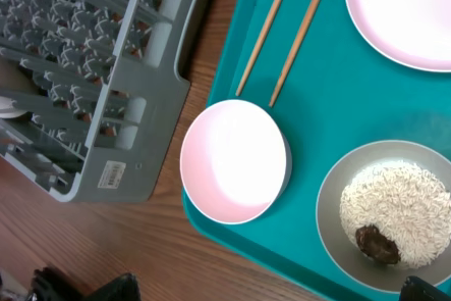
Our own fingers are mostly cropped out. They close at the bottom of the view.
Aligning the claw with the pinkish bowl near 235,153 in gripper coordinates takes 3.7 cm left and 6.0 cm down.
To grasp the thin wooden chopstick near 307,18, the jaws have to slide right.
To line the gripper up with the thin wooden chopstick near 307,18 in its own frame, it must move 7.4 cm up.
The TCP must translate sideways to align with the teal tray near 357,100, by 8.4 cm right.
